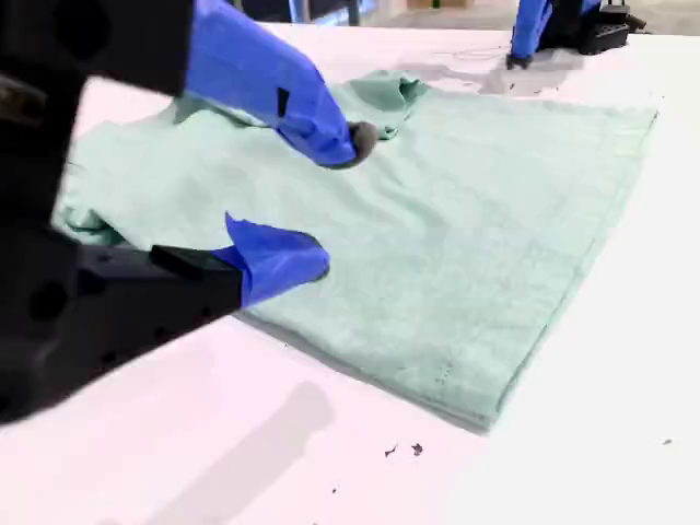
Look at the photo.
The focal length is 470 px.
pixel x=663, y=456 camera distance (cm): 14.1
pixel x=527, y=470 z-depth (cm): 14.0
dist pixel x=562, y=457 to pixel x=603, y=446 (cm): 1.3
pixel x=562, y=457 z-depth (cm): 14.3
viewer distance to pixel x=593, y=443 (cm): 14.6
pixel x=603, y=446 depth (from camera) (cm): 14.5
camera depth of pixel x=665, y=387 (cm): 16.0
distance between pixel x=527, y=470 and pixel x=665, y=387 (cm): 5.9
